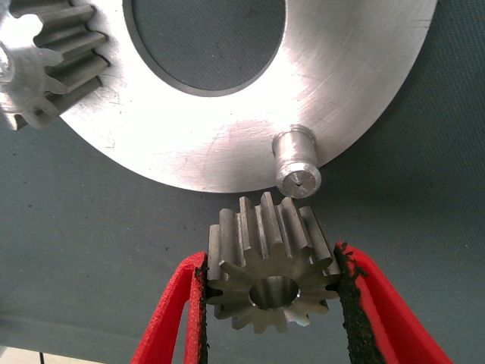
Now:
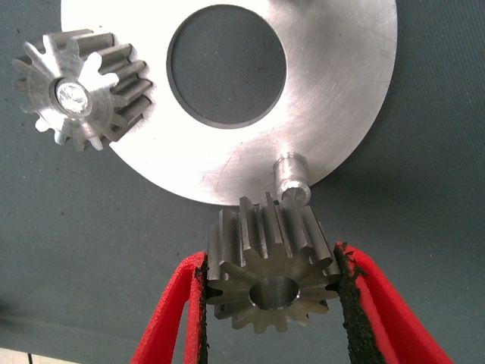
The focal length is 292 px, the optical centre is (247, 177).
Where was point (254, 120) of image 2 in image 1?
[246, 84]
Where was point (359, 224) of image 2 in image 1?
[380, 211]
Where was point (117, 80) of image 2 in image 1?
[40, 25]
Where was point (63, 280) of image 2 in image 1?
[44, 278]
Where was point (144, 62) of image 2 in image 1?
[92, 6]
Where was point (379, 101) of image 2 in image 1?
[413, 50]
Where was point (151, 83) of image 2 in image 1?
[106, 37]
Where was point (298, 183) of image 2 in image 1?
[303, 165]
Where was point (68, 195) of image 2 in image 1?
[32, 184]
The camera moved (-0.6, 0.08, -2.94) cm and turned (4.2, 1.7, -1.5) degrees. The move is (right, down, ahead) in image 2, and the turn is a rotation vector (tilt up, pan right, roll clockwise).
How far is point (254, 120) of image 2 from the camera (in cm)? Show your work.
In image 1: (246, 84)
Lens distortion: small
With the camera's turn undone = (246, 84) rotated by (-4.2, -1.7, 1.5) degrees = (240, 107)
Disparity in x = 240 - 254 = -14 px
Pixels from centre = 240 - 247 = -7 px
Depth = (focal length * move right - pixels from centre * move ahead) / disparity = (292 * (-0.6) - (-7) * (-2.94)) / (-14) = (-175.2 - 20.58) / (-14) = -195.78 / (-14) = 14.0 cm
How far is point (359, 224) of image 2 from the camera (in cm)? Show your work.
In image 1: (380, 211)
Lens distortion: small
With the camera's turn undone = (380, 211) rotated by (-4.2, -1.7, 1.5) degrees = (370, 236)
Disparity in y = 236 - 224 = 12 px
Pixels from centre = 236 - 177 = 59 px
Depth = (focal length * move down - pixels from centre * move ahead) / disparity = (292 * 0.08 - 59 * (-2.94)) / 12 = (23.36 - (-173.46)) / 12 = 196.82 / 12 = 16.4 cm
